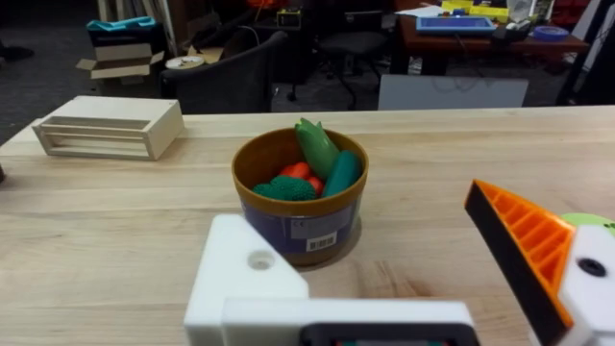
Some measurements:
* **the point at <212, 191> depth estimate (cm):** 47.5
* **the point at <254, 91> camera depth (cm):** 113.5
* **larger camera distance the point at <193, 264> or the point at <175, 97>:** point at <175, 97>
* **the point at <141, 163> depth (cm):** 53.4
* **the point at <193, 264> ↔ the point at <141, 163> distance (cm):** 23.5
* **closest to lens, the point at <62, 32> or the point at <110, 30>:** point at <110, 30>
* **d(the point at <110, 30>, the point at <175, 97>) (cm):** 190.9
